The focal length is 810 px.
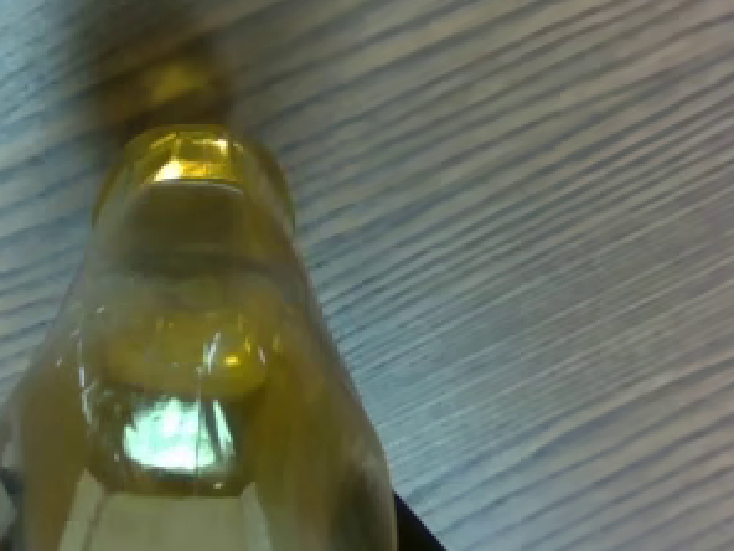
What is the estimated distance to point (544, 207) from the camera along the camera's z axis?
0.796 feet

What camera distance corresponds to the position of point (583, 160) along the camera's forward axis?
240mm

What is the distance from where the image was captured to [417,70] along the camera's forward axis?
215 mm

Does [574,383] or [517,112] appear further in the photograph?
[574,383]

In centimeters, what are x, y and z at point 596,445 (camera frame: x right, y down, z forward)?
(7.1, 5.4, 28.5)

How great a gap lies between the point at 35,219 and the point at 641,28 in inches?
6.66

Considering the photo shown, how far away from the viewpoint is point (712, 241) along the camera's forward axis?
263 millimetres

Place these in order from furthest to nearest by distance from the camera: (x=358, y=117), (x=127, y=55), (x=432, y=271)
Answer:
(x=432, y=271) → (x=358, y=117) → (x=127, y=55)

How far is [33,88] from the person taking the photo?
188 mm

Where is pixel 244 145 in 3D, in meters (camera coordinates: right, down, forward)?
(-0.032, -0.034, 0.209)

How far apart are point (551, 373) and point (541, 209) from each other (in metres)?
0.06

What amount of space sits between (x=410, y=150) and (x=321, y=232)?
1.30 inches

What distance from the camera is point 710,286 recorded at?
27.0 centimetres

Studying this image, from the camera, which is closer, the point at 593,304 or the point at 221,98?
the point at 221,98

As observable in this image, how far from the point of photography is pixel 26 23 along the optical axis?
0.595 ft

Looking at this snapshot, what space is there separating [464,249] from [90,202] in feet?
0.35

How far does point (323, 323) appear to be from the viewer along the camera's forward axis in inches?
9.31

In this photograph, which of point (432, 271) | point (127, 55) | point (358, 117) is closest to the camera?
point (127, 55)

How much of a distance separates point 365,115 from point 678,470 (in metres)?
0.17

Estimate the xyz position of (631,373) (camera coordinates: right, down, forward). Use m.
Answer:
(0.080, 0.030, 0.276)

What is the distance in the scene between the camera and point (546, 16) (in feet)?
0.72

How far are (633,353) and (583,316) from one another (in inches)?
0.91
